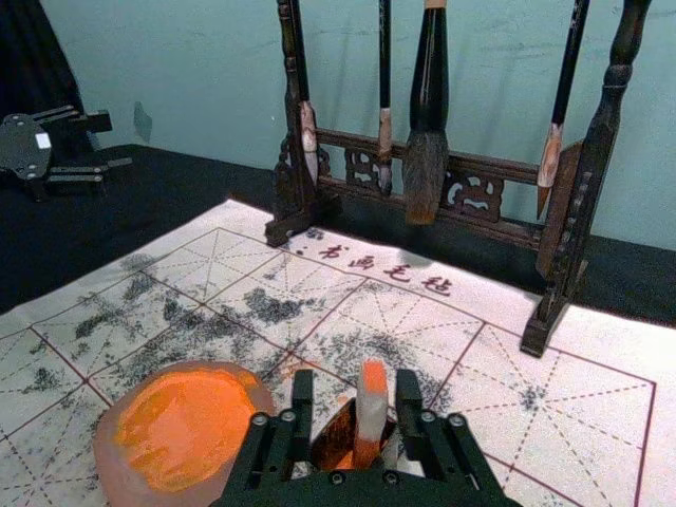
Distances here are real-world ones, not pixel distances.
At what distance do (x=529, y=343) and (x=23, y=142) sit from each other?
394 millimetres

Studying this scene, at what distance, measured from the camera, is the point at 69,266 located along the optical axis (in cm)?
41.4

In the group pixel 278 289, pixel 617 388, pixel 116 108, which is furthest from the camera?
pixel 116 108

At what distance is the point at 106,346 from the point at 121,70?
593 millimetres

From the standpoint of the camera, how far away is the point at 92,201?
1.831ft

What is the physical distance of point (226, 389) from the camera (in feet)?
0.790

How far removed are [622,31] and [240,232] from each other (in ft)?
1.165

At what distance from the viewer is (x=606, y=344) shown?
0.876 feet

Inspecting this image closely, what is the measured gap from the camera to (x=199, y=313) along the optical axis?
335mm

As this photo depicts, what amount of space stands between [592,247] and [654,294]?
0.071 meters

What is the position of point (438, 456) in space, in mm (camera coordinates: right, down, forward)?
(31, 60, 123)

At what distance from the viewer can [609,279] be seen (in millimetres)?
324

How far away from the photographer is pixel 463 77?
1.288 feet

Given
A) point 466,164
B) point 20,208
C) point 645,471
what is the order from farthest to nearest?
1. point 20,208
2. point 466,164
3. point 645,471

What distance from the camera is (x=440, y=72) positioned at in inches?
10.11

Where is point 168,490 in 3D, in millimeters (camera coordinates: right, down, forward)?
(-80, 114, 198)

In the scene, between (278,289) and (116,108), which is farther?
(116,108)

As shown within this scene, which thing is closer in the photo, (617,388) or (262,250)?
(617,388)

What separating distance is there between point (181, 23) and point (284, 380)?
54.5cm

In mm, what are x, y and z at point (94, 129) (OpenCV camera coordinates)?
(-215, -111, 368)

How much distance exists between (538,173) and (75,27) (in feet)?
2.759

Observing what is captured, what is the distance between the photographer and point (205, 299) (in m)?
0.350

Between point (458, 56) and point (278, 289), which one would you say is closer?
point (278, 289)
